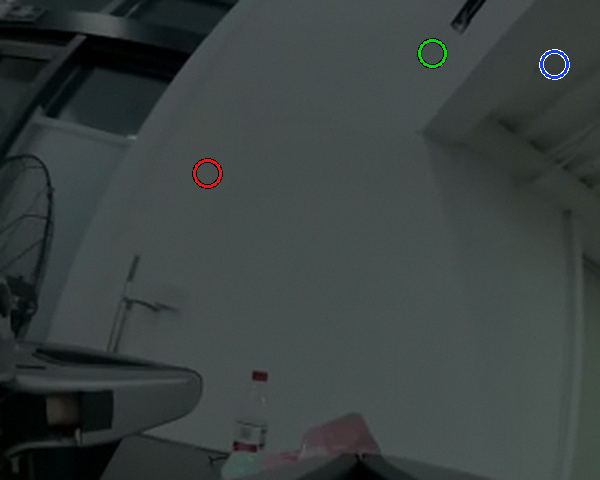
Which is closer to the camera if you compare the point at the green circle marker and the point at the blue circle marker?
the point at the blue circle marker
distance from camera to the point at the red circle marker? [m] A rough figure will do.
1.2 metres
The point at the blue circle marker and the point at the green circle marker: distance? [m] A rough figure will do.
0.9 metres
